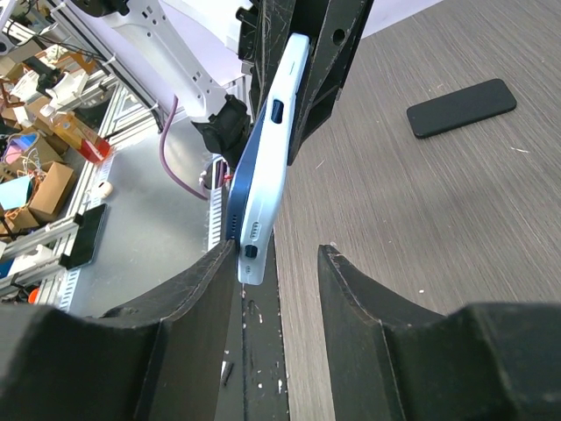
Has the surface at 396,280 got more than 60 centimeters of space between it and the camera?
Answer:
no
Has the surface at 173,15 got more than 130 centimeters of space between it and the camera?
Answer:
no
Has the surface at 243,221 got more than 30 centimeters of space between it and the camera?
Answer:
no
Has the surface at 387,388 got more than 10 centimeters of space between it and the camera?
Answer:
no
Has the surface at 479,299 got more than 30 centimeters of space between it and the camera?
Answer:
yes
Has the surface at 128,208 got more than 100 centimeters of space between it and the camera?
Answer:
no
